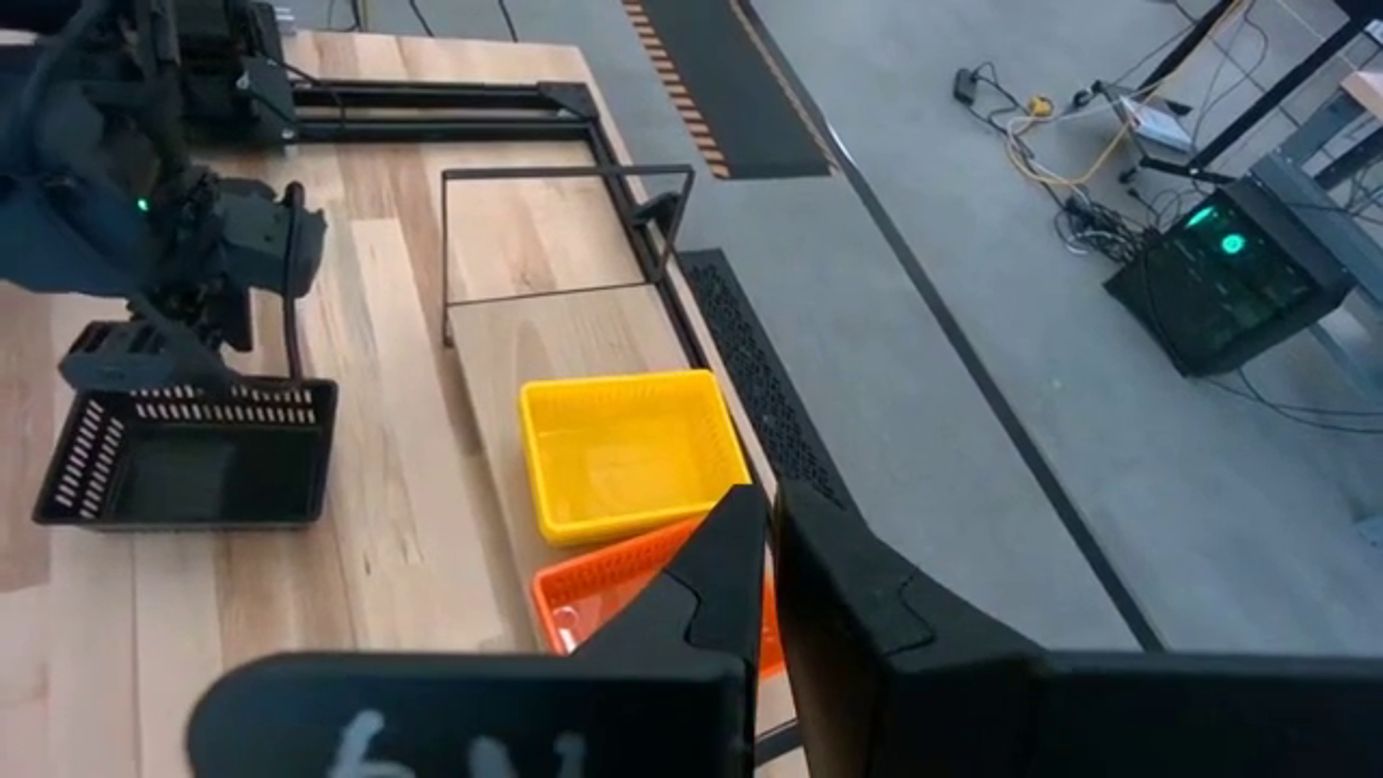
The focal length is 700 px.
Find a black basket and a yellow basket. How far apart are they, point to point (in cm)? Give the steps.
Black basket: at (180, 457), depth ≈ 51.3 cm
Yellow basket: at (632, 446), depth ≈ 56.8 cm
Difference across the image ≈ 33.0 cm
Depth difference = 56.8 − 51.3 = 5.5 cm
Straight-line distance = √(difference across the image² + depth difference²) = √(33.0² + 5.5²) = 33.5 cm
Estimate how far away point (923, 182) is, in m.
2.675
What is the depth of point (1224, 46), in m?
3.823
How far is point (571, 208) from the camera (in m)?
0.768
